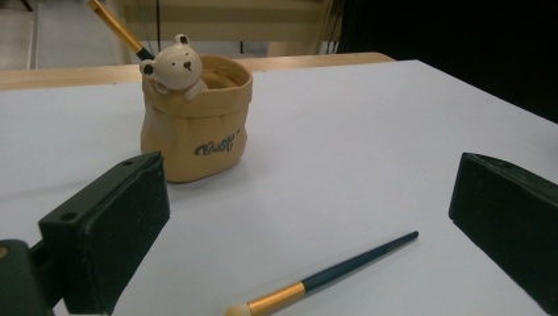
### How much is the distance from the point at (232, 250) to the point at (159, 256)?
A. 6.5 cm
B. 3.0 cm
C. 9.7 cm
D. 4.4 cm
D. 4.4 cm

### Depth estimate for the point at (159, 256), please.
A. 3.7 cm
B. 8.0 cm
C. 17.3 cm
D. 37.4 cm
C. 17.3 cm

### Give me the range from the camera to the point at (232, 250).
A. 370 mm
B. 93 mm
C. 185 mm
C. 185 mm

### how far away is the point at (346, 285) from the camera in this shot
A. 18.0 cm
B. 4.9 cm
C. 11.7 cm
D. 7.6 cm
A. 18.0 cm

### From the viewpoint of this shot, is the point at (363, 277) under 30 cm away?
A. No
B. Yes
B. Yes

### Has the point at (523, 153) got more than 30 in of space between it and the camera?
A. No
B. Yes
A. No

